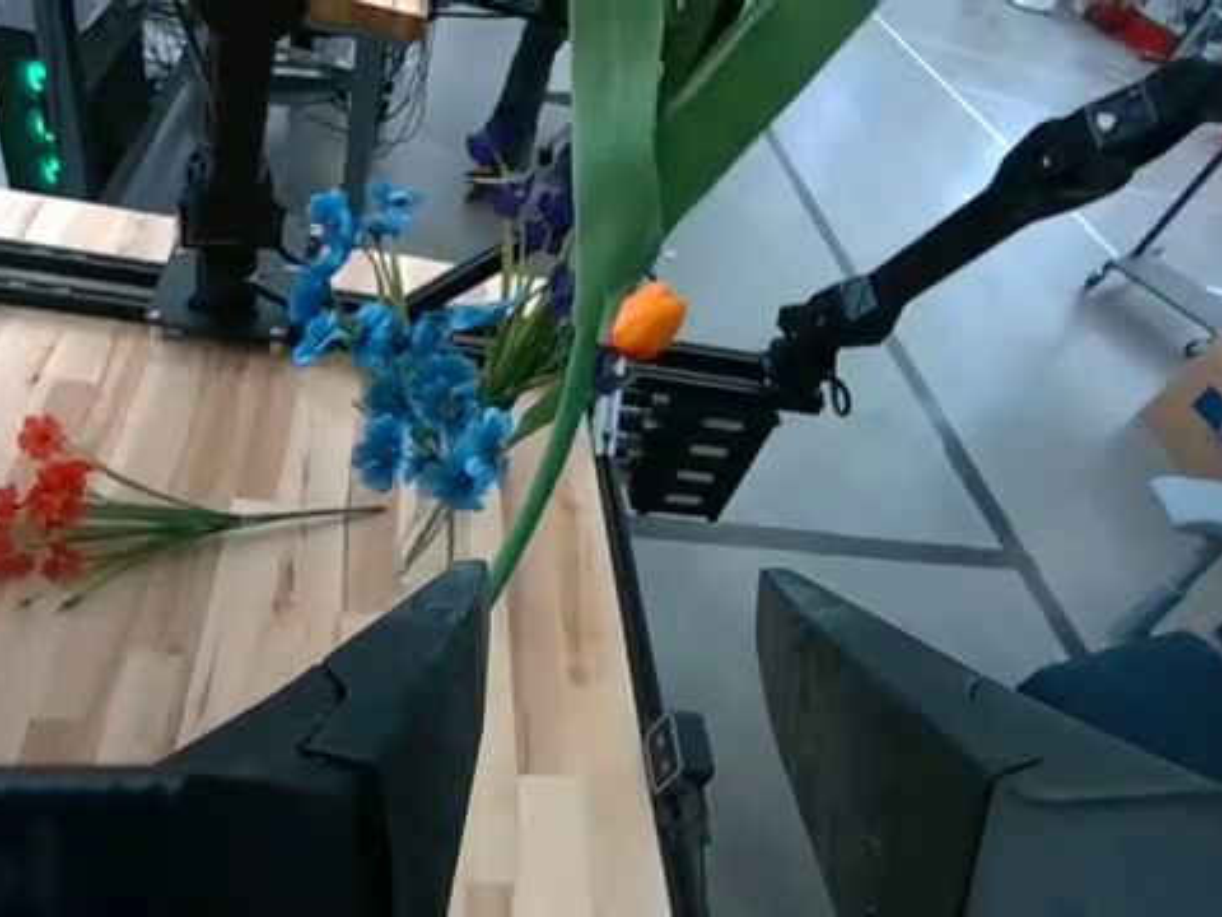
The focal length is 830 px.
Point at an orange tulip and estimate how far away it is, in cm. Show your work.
Pixel: (653, 309)
Opposite edges: (628, 354), (668, 287)
Apparent size = √((668 - 628)² + (354 - 287)²) = 78 px
Physical size ≈ 4.1 cm
Depth = focal length × physical size / apparent size = 830 × 4.1 / 78 = 43.6 cm
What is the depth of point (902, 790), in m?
0.07
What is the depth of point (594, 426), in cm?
81.5
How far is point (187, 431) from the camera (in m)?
0.69
